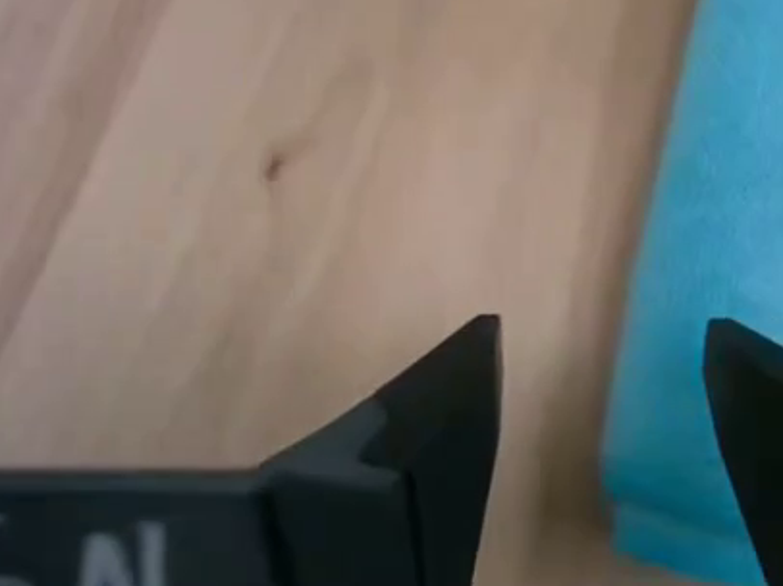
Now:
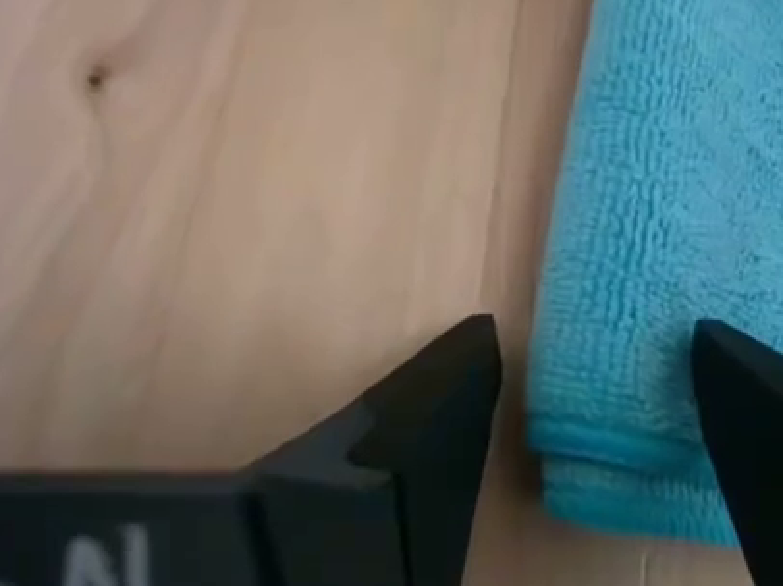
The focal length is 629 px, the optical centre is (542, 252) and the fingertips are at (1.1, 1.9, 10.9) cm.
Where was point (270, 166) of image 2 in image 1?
[400, 240]
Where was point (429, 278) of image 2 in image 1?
[523, 332]
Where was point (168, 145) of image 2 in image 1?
[323, 221]
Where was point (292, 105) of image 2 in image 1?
[418, 195]
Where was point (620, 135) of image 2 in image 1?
[695, 215]
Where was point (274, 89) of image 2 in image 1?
[405, 182]
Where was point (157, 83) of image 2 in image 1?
[318, 170]
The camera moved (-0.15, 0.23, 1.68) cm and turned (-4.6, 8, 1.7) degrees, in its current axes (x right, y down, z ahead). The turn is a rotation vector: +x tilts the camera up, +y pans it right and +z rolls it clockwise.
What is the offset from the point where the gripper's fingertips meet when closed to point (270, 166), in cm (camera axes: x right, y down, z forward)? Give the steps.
Same point in image 1: (400, 240)
Lens distortion: small
Corrected for the turn = (400, 240) rotated by (4.6, -8, -1.7) degrees = (302, 193)
Parallax in x = 302 - 270 = 32 px
Pixels from centre = 302 - 542 = -240 px
Depth = (focal length * move right - pixels from centre * move ahead) / parallax = (629 * (-0.15) - (-240) * 1.68) / 32 = (-94.35 - (-403.2)) / 32 = 308.85 / 32 = 9.7 cm
Right of the camera = (x - centre x) * depth / focal length = (270 - 542) * 9.7 / 629 = -4.2 cm
Down from the camera = (y - centre y) * depth / focal length = (166 - 252) * 9.7 / 629 = -1.3 cm
Offset = (right, down, depth) - fingertips = (-4.2, -1.3, 9.7) - (1.1, 1.9, 10.9) = (-5.3, -3.2, -1.2) cm
Between the fingers? no
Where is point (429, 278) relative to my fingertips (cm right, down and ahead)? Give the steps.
Same point in image 1: (523, 332)
Lens distortion: small
Corrected for the turn = (523, 332) rotated by (4.6, -8, -1.7) degrees = (436, 284)
Parallax in x = 436 - 429 = 7 px, too small to triangulate
Depth ≈ 10.3 cm
Right of the camera = (x - centre x) * depth / focal length = (429 - 542) * 10.3 / 629 = -1.9 cm
Down from the camera = (y - centre y) * depth / focal length = (278 - 252) * 10.3 / 629 = 0.4 cm
Offset = (right, down, depth) - fingertips = (-1.9, 0.4, 10.3) - (1.1, 1.9, 10.9) = (-3.0, -1.5, -0.6) cm
Between the fingers? maybe
